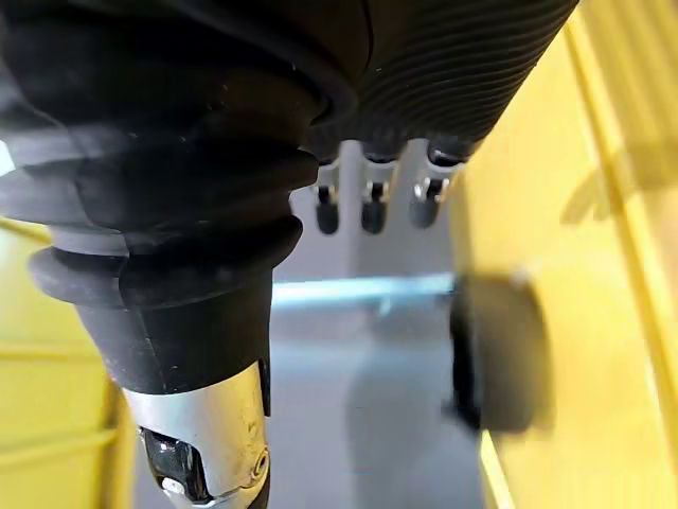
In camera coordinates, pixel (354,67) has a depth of 62 millimetres.
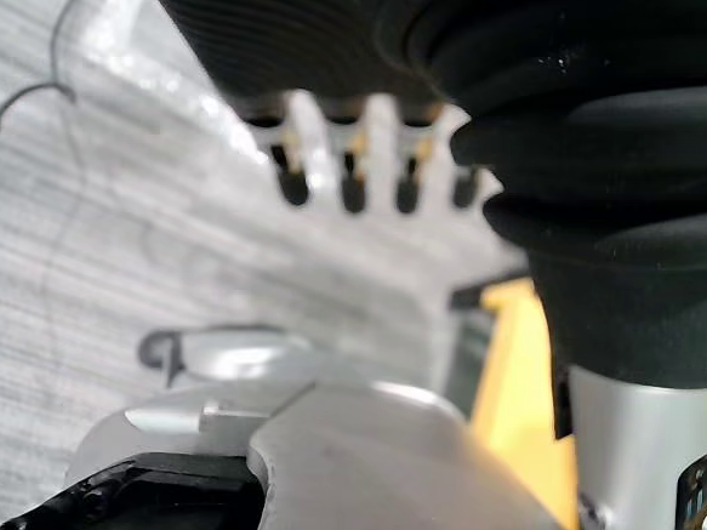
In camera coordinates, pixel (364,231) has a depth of 604 millimetres.
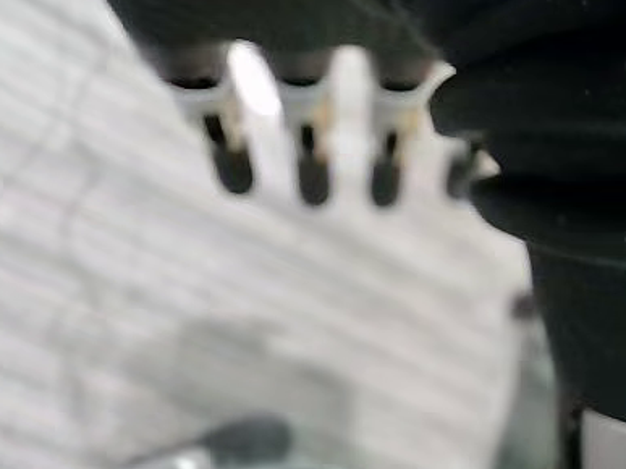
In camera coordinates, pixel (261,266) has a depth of 572 millimetres.
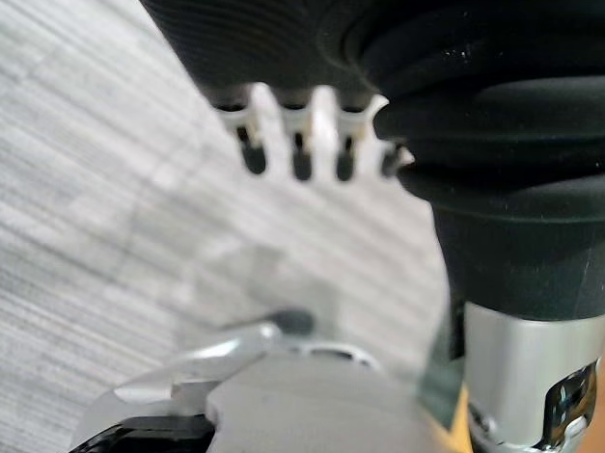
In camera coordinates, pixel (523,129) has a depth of 72 millimetres.
